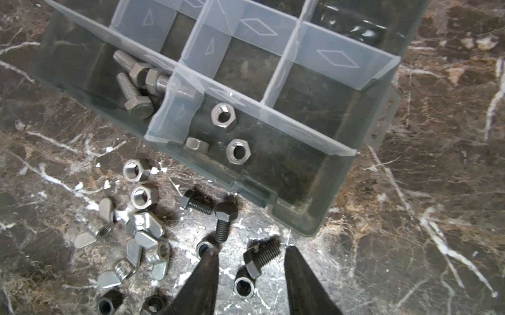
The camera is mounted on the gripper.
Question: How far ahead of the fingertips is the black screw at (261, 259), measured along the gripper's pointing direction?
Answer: The black screw at (261, 259) is 0.047 meters ahead.

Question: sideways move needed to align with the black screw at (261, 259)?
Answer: Should be 0.010 meters right.

